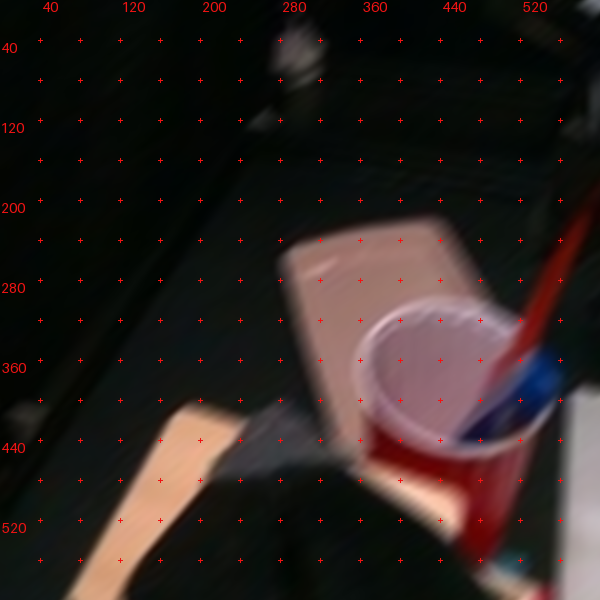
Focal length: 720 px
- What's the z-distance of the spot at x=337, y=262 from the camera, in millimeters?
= 643
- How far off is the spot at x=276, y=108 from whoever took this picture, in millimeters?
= 844
